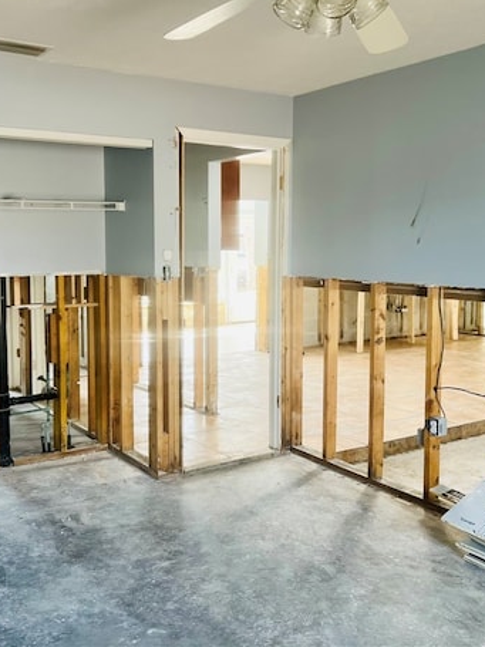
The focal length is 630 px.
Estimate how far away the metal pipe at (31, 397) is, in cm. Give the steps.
Edges: (9, 401), (58, 394)
Real span ≈ 37.1 cm
Apparent span = √((58 - 9)² + (401 - 394)²) = 49 px
Depth = focal length · real span / apparent span = 630 · 37.1 / 49 = 477.0 cm
